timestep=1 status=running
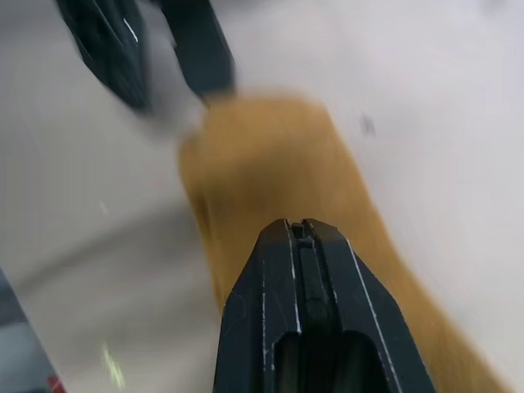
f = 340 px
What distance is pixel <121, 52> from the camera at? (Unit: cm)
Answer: 13.4
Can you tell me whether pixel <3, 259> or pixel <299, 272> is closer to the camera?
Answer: pixel <299, 272>
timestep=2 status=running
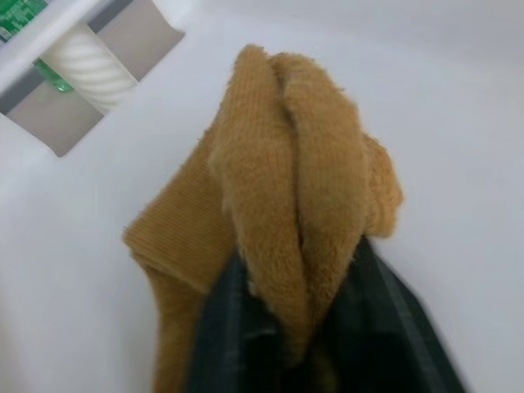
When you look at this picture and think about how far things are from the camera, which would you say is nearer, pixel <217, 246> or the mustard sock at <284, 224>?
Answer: mustard sock at <284, 224>
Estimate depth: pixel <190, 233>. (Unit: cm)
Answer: 9.3
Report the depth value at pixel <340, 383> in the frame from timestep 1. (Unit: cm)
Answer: 6.1
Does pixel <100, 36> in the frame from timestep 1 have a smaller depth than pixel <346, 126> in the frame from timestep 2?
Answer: no
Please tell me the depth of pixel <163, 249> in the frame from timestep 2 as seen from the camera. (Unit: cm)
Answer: 9.2
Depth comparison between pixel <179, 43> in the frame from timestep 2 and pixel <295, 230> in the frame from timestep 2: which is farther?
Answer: pixel <179, 43> in the frame from timestep 2
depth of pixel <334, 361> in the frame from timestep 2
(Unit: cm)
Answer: 6.0
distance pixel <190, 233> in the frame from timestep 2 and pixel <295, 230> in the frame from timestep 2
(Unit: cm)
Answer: 4.1
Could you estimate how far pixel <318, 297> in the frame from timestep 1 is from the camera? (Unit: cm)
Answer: 6.2
